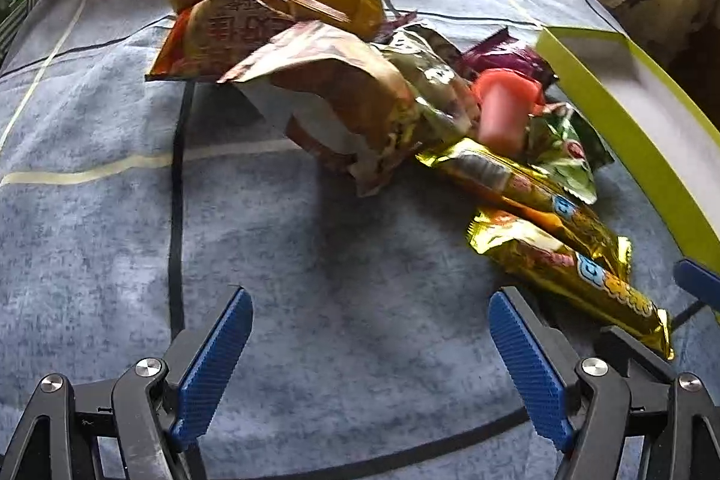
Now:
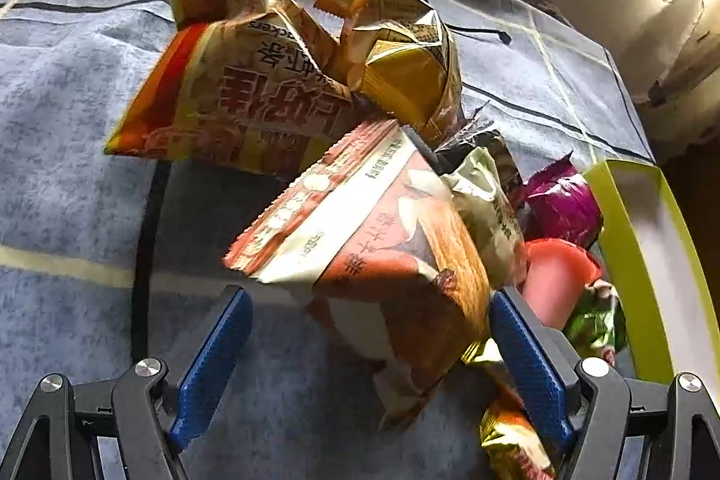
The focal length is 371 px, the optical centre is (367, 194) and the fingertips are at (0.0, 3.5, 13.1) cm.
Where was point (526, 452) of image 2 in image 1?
[527, 242]
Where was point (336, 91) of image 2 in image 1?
[281, 16]
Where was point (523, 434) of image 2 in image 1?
[517, 228]
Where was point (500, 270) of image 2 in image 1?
[438, 96]
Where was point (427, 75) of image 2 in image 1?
out of view
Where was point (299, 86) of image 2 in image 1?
[256, 17]
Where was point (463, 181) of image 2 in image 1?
[388, 46]
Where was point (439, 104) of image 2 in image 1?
[359, 9]
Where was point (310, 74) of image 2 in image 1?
[261, 9]
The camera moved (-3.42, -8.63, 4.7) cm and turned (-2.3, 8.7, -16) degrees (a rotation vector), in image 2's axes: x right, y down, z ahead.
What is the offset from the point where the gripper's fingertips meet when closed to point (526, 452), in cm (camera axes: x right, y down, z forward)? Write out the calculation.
In image 1: (527, 242)
Lens distortion: too large to triangulate
Depth by eye: about 11.8 cm
Right of the camera: about 6.7 cm
Down from the camera: about 10.9 cm
From the fingertips = (right, down, depth) - fingertips = (6.7, 10.9, 11.8) - (0.0, 3.5, 13.1) = (6.7, 7.4, -1.3) cm
Between the fingers? no
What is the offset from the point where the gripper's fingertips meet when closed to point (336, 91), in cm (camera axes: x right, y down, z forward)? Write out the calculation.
In image 1: (281, 16)
Lens distortion: too large to triangulate
Depth by eye: about 13.4 cm
Right of the camera = (x - centre x) * depth / focal length = (336 - 367) * 13.4 / 371 = -1.1 cm
Down from the camera = (y - centre y) * depth / focal length = (91 - 194) * 13.4 / 371 = -3.7 cm
From the fingertips = (right, down, depth) - fingertips = (-1.1, -3.7, 13.4) - (0.0, 3.5, 13.1) = (-1.1, -7.2, 0.3) cm
Between the fingers? no
